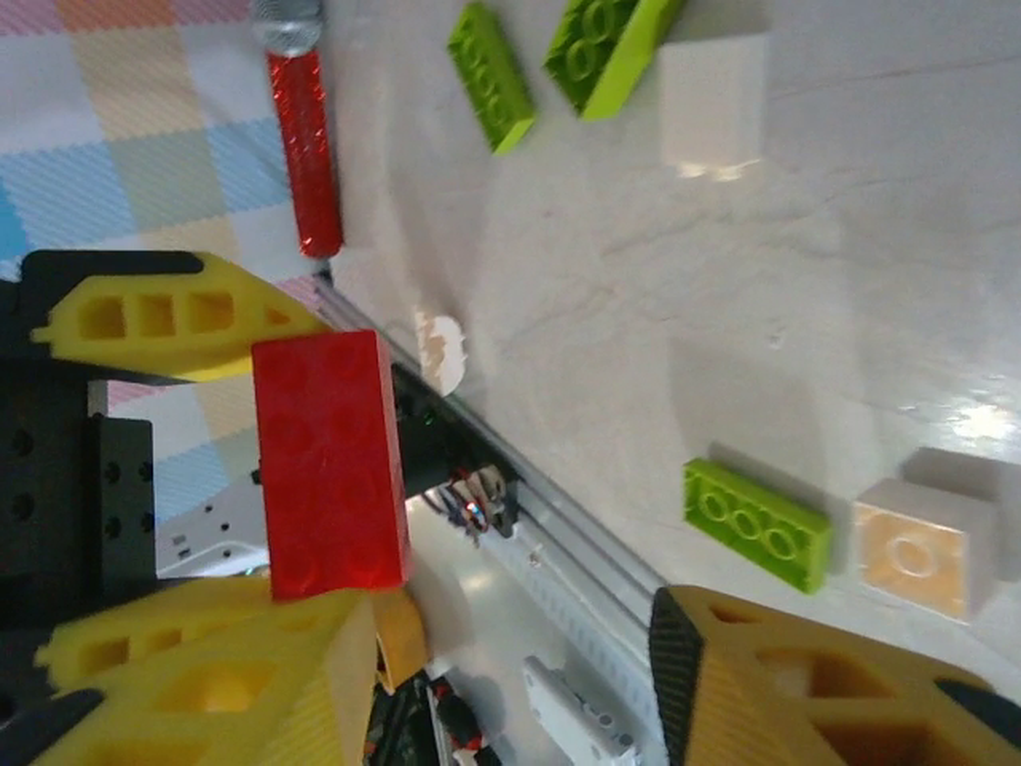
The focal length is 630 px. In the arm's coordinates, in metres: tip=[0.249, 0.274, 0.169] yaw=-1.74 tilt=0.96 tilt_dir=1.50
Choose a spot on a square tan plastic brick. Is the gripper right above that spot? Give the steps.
Square tan plastic brick: at (922, 541)
Going straight down, the gripper lands at: (988, 337)
Gap right in the picture: about 0.010 m (measured parallel to the ground, though from here the point appears left of the landing spot)
Gap up in the picture: about -0.057 m
Picture right, in the arm's axes = (cos(yaw), sin(yaw)) = (cos(-1.74), sin(-1.74)) = (-0.168, -0.986)
Picture up, in the arm's axes = (-sin(yaw), cos(yaw)) = (0.986, -0.168)
Move = gap right * picture right + gap up * picture up = 0.010 * (-0.168, -0.986) + (-0.057) * (0.986, -0.168) = (-0.058, 0.000) m
New position = tip + move = (0.249, 0.274) + (-0.058, 0.000) = (0.191, 0.274) m
Length of the move = sqrt((-0.058)^2 + 0.000^2) = 0.058 m
Lined up (within 0.02 m)? 0.058 >= 0.02, so no
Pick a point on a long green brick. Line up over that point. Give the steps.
Long green brick: at (777, 533)
Going straight down, the gripper lands at: (988, 337)
Gap right in the picture: about -0.039 m
Gap up in the picture: about -0.101 m
Picture right, in the arm's axes = (cos(yaw), sin(yaw)) = (cos(-1.74), sin(-1.74)) = (-0.168, -0.986)
Picture up, in the arm's axes = (-sin(yaw), cos(yaw)) = (0.986, -0.168)
Move = gap right * picture right + gap up * picture up = -0.039 * (-0.168, -0.986) + (-0.101) * (0.986, -0.168) = (-0.093, 0.055) m
New position = tip + move = (0.249, 0.274) + (-0.093, 0.055) = (0.156, 0.329) m
Length of the move = sqrt((-0.093)^2 + 0.055^2) = 0.108 m
Lined up before the move (within 0.02 m)? 0.108 >= 0.02, so no
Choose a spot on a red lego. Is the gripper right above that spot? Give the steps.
Red lego: at (324, 386)
Going straight down, the gripper lands at: (988, 337)
Gap right in the picture: about -0.082 m
Gap up in the picture: about 0.000 m
Picture right, in the arm's axes = (cos(yaw), sin(yaw)) = (cos(-1.74), sin(-1.74)) = (-0.168, -0.986)
Picture up, in the arm's axes = (-sin(yaw), cos(yaw)) = (0.986, -0.168)
Move = gap right * picture right + gap up * picture up = -0.082 * (-0.168, -0.986) + 0.000 * (0.986, -0.168) = (0.014, 0.081) m
New position = tip + move = (0.249, 0.274) + (0.014, 0.081) = (0.263, 0.355) m
Length of the move = sqrt(0.014^2 + 0.081^2) = 0.082 m
Lined up (within 0.02 m)? 0.082 >= 0.02, so no
